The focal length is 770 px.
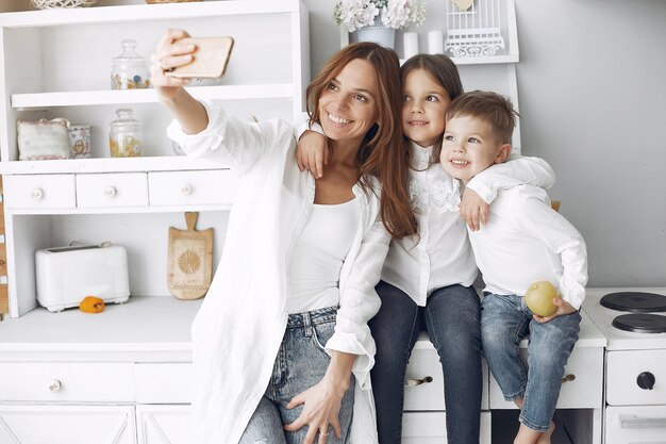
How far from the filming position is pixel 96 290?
8.26 ft

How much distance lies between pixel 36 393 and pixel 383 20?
149cm

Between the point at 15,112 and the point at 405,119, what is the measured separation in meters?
1.25

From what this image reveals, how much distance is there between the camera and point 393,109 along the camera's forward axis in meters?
1.98

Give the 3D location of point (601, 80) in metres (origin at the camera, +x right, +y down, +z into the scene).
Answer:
(0.86, -0.45, 2.48)

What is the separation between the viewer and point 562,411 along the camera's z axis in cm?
252

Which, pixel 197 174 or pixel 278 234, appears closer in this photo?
pixel 278 234

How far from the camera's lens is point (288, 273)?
1.88 m

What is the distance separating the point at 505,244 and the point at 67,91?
1.55m

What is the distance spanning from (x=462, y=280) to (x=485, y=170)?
34 centimetres

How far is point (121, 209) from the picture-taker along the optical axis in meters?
2.38

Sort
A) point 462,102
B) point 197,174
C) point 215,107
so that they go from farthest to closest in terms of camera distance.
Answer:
point 197,174, point 462,102, point 215,107

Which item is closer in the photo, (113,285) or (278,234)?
(278,234)

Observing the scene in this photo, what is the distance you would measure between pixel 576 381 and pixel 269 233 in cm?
88

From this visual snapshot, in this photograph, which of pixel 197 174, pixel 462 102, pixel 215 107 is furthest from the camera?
pixel 197 174

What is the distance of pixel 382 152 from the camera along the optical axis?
199 cm

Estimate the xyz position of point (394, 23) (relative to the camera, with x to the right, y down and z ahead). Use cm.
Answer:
(19, -60, 233)

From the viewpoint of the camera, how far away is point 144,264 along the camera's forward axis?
267 cm

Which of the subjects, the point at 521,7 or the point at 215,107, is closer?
the point at 215,107

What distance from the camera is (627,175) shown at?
8.25ft

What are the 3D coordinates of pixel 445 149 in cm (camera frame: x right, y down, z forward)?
(29, -19, 200)

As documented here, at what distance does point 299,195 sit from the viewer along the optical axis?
191cm

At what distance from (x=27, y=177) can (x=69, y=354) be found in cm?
59
